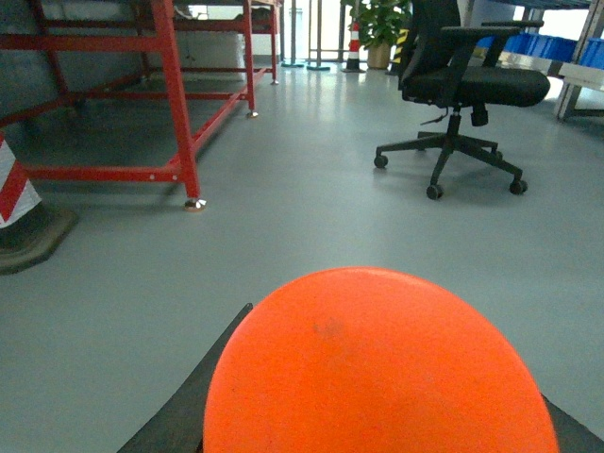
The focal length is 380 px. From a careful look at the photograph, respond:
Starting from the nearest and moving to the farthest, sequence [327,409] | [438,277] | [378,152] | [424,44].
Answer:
[327,409], [438,277], [424,44], [378,152]

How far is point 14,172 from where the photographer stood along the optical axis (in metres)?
1.132

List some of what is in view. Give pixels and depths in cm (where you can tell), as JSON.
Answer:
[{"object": "potted plant", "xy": [377, 23]}, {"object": "red-and-white striped cone", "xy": [19, 202], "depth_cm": 113.1}]

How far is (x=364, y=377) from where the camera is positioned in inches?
2.58

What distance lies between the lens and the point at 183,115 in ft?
4.029

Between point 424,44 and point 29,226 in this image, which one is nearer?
point 29,226

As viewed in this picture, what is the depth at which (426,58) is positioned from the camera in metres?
1.470

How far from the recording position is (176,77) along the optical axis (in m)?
1.165

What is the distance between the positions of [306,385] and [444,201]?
1.536 m

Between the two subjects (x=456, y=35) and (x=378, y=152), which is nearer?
(x=456, y=35)

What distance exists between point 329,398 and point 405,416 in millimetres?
13

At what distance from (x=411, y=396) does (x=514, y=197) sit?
67.12 inches

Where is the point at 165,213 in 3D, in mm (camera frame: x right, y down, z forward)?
(-517, -74, 1375)

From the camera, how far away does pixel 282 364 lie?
69mm

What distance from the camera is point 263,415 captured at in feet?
0.213

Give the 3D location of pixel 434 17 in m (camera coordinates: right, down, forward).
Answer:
(0.476, -0.817, 1.412)

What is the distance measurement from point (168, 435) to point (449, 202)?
154.1 centimetres

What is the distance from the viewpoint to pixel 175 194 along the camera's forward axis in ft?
4.968
